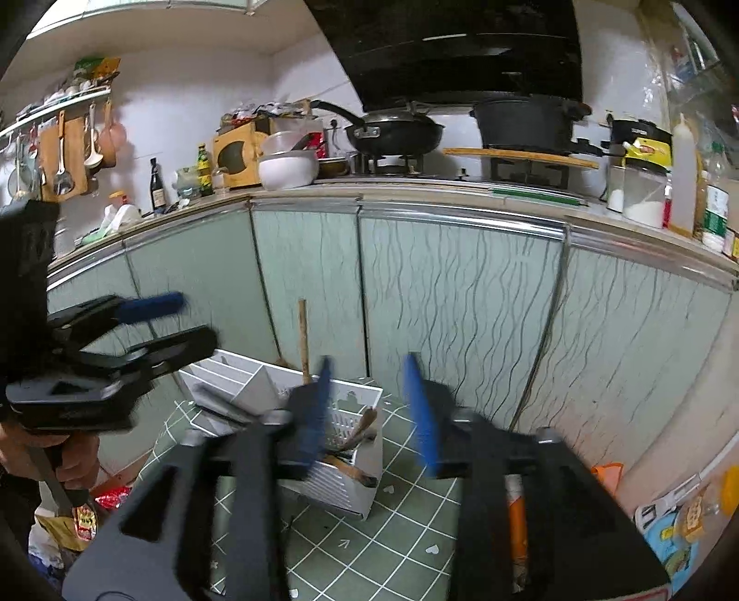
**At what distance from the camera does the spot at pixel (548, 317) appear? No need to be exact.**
Around 46 centimetres.

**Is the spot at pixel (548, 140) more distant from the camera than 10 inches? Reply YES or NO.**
YES

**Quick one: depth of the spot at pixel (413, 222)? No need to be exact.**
Estimated at 56 centimetres.

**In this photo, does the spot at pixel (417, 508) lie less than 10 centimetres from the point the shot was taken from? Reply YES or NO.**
NO

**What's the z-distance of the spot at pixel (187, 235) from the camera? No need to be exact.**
Estimated at 71 centimetres.

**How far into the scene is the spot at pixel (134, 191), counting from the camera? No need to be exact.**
Looks like 87 centimetres.

